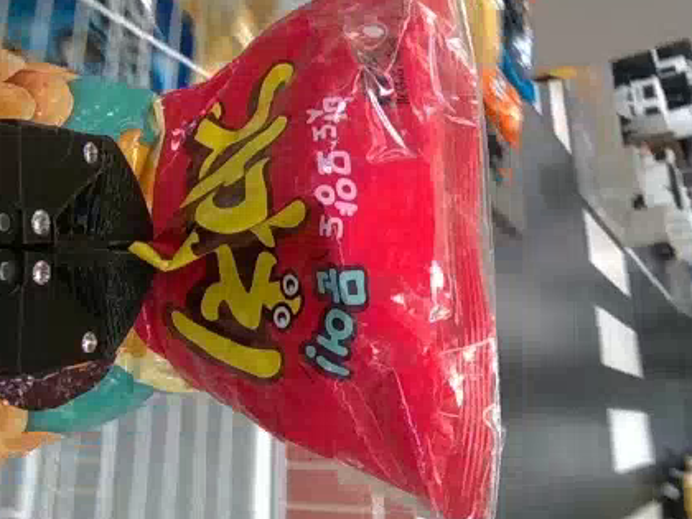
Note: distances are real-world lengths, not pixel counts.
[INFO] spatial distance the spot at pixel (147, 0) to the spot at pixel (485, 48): 26 centimetres
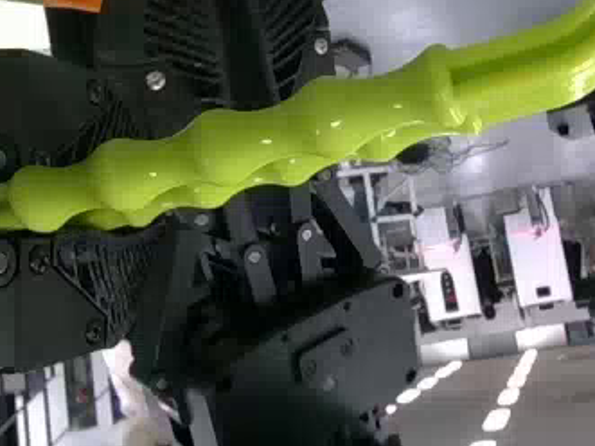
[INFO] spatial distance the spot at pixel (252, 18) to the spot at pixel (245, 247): 7 centimetres
